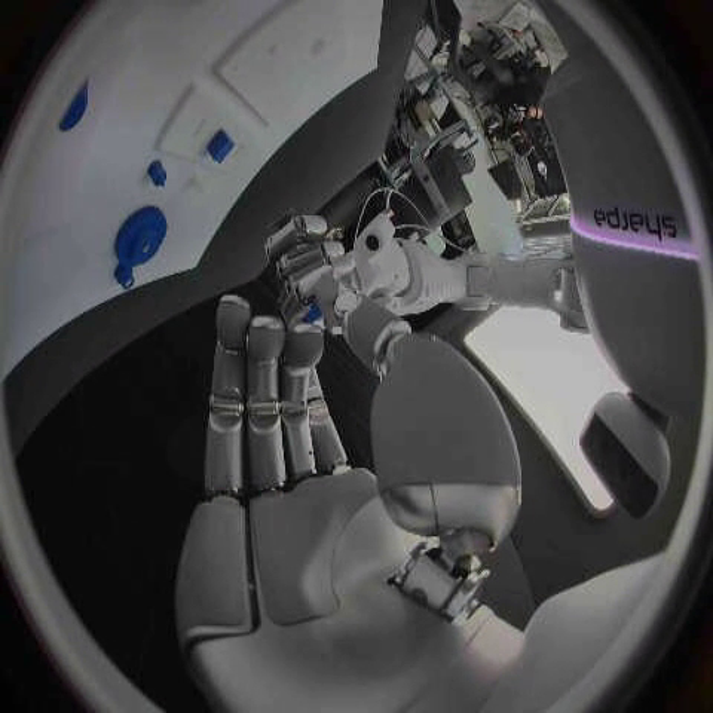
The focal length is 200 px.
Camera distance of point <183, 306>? Roughly 34.7 centimetres from the viewpoint.
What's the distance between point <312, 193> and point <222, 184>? About 35.8 centimetres apart.
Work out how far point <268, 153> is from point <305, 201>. Around 31.1 centimetres.
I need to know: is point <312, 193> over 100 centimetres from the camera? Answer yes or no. No.
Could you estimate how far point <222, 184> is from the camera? Estimated at 18.9 centimetres.
